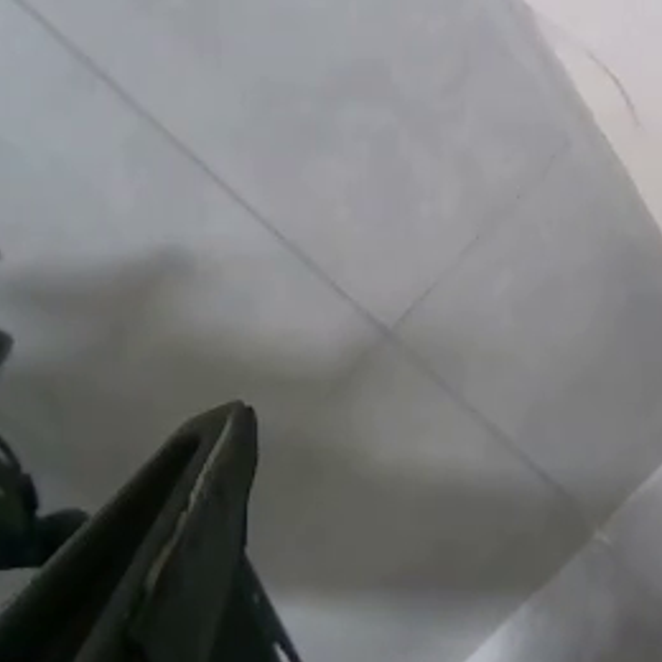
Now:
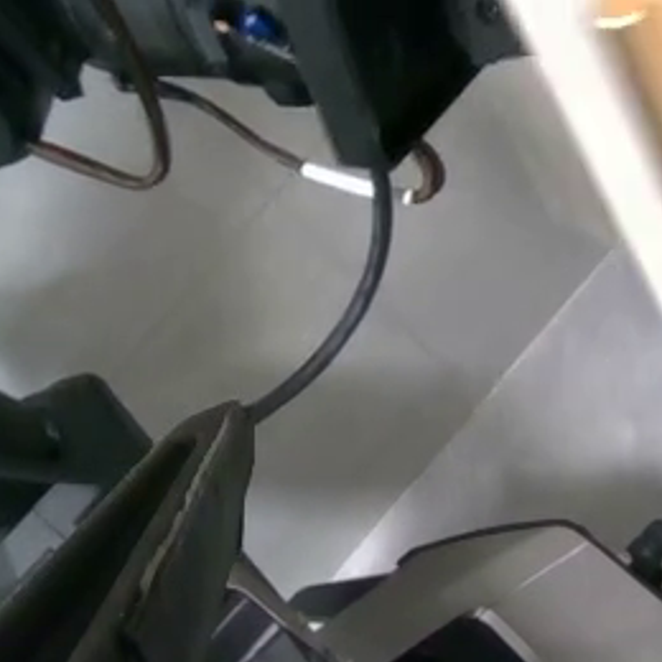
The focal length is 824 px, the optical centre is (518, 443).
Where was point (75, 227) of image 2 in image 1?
[219, 341]
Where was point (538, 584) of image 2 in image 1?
out of view
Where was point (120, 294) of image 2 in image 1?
[259, 404]
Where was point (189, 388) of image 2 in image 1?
[321, 493]
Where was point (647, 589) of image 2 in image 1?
out of view
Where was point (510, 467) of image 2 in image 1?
[650, 595]
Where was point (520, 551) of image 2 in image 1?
out of view
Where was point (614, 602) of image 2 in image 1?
out of view
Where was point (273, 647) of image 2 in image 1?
out of view
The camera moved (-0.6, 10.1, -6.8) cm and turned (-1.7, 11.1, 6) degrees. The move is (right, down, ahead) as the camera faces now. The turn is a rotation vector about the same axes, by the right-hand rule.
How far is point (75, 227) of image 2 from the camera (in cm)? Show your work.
In image 1: (219, 341)
Lens distortion: small
With the camera's turn undone = (219, 341) rotated by (1.7, -11.1, -6) degrees = (9, 349)
Shift in y = 349 - 227 = 122 px
Pixels from centre = 349 - 443 = -94 px
Depth = (focal length * move down - pixels from centre * move ahead) / shift = (824 * 10.1 - (-94) * (-6.8)) / 122 = (8322.4 - 639.2) / 122 = 7683.2 / 122 = 63.0 cm
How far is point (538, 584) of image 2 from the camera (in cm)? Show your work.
In image 1: out of view, so can't triangulate
Depth by eye ≈ 66.2 cm
